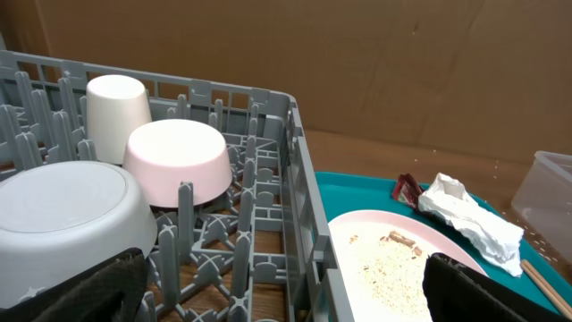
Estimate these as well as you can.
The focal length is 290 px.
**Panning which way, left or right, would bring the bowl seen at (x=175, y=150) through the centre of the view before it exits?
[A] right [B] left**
B

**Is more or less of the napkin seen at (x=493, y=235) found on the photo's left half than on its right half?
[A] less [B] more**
A

